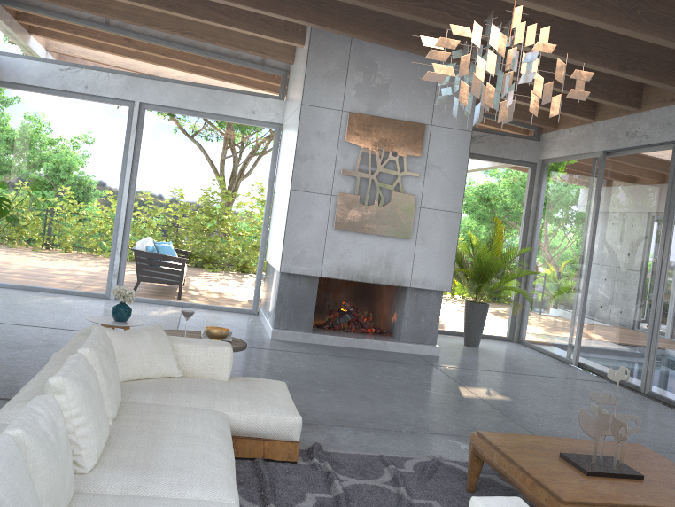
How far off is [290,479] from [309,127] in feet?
17.6

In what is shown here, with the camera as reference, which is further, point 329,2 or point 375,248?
point 375,248

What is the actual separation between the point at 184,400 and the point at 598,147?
23.4 ft

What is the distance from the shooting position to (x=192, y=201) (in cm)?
1082

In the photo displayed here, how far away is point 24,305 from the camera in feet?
30.0

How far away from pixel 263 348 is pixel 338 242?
1566mm

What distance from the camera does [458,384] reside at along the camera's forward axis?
25.0 ft

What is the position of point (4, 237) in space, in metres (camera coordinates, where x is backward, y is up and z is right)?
(-10.45, 0.21, -4.38)

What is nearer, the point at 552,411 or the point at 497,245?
the point at 552,411

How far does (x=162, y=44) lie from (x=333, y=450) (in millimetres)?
7426

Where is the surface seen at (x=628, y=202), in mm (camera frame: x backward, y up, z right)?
(-9224, 604, 3450)

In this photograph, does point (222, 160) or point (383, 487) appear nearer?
point (383, 487)

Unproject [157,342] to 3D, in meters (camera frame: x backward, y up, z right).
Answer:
(-4.86, -0.55, -1.11)

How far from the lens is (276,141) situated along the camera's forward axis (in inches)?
430

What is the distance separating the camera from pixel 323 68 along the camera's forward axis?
29.1ft

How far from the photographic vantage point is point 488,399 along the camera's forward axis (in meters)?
7.07

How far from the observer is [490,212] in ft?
37.9

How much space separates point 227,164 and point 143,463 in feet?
26.1

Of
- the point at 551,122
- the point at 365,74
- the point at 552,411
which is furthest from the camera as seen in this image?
the point at 551,122

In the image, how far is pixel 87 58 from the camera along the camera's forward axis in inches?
413

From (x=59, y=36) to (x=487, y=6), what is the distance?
19.6ft

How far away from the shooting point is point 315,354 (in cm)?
827

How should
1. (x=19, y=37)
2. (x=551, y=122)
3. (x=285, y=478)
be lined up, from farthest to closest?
(x=551, y=122) > (x=19, y=37) > (x=285, y=478)
